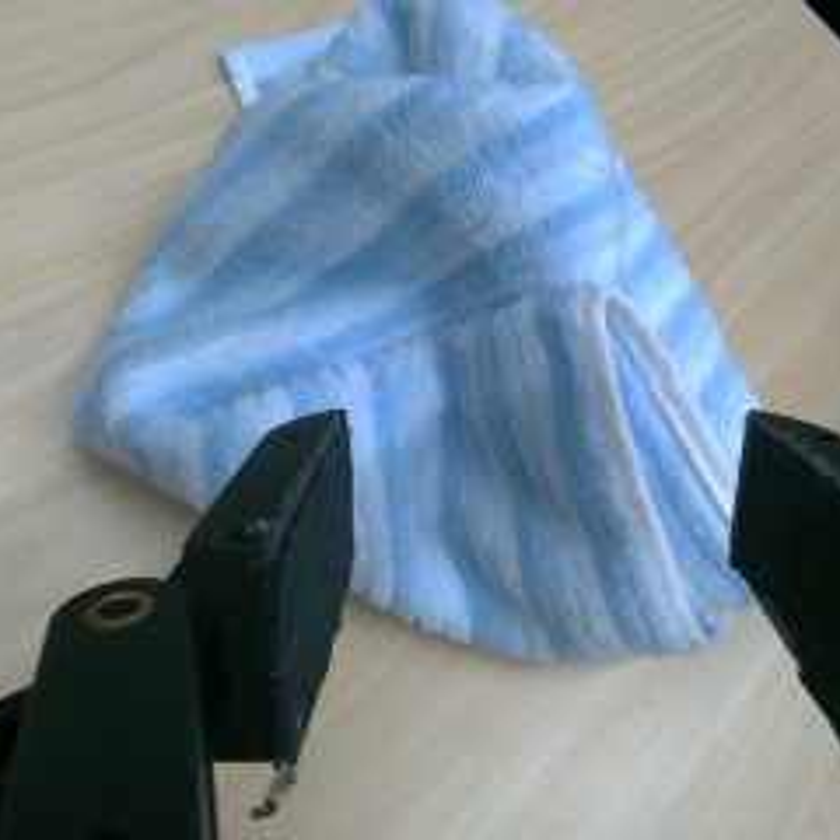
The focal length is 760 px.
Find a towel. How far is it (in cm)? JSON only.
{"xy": [414, 271], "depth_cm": 17.7}
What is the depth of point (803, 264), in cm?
31.0
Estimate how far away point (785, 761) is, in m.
0.217
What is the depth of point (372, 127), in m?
0.163
